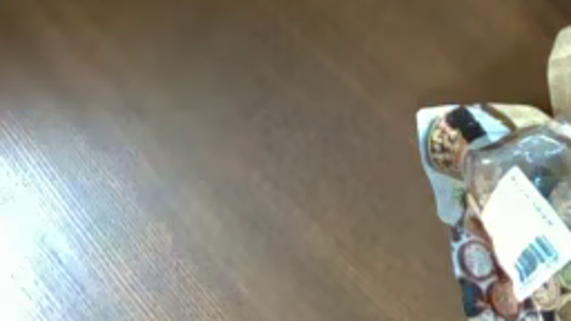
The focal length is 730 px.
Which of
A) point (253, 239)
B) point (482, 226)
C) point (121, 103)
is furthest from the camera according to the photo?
point (121, 103)

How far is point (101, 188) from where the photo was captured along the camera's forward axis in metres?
0.458

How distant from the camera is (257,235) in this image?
42.8cm

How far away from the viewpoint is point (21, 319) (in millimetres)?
466

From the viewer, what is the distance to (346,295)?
0.410 meters

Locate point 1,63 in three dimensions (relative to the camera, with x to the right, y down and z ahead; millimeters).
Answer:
(-179, -63, 486)

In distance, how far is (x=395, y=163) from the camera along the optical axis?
408 mm

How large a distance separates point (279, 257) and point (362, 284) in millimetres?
50

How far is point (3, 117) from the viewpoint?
482mm

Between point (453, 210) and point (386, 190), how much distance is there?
4.9 cm

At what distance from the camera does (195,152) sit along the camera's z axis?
1.455 feet

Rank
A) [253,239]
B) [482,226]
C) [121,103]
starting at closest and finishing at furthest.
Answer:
[482,226] → [253,239] → [121,103]

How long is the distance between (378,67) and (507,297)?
15.4 cm

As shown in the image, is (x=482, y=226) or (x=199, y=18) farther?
(x=199, y=18)

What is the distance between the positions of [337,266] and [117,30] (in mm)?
201

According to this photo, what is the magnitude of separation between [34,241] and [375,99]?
0.223 m

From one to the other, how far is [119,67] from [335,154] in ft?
0.486

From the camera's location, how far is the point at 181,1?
0.455 metres

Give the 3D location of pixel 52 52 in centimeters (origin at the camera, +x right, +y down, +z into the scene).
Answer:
(-14.5, -6.9, 47.7)

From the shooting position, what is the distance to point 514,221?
33.0 cm

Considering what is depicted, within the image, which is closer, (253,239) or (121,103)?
(253,239)

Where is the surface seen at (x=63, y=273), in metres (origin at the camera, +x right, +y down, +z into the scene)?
(-0.129, 0.065, 0.461)
